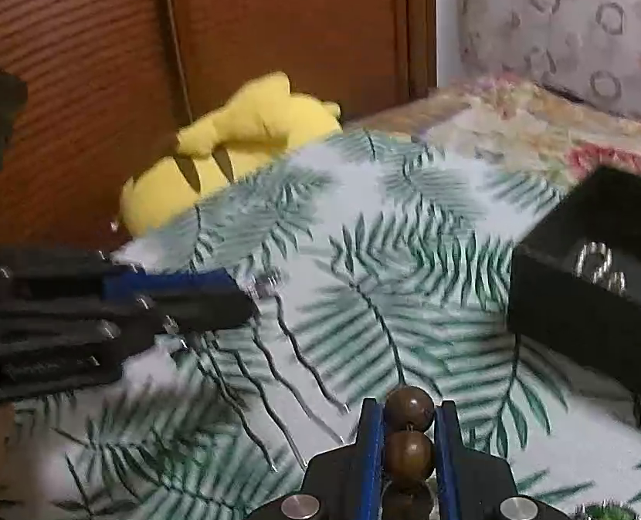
[request] What's the distance from my viewpoint to the spot at pixel [632, 362] in meters?
[reply] 0.186 m.
[request] Measured from the camera, is the spot at pixel [405, 210] farther than the spot at pixel [35, 319]?
[reply] Yes.
[request] Find the distance between the spot at pixel [261, 32] and the camera. I need it in meters.
[reply] 0.993 m.
[request] How far away from the viewer does the spot at pixel [32, 500] sit in meters?
[reply] 0.205 m.
[request] I want to know how far the spot at pixel [97, 113] is from the camera. I need it in meters.
[reply] 0.844 m.
[request] Compute the depth of the spot at pixel [232, 502] in camera coordinates. I need it in meters.
[reply] 0.194 m.
[request] Compute the norm of the vector from the spot at pixel [261, 32] to the spot at pixel [632, 362]. I need it in meters.
[reply] 1.028 m.
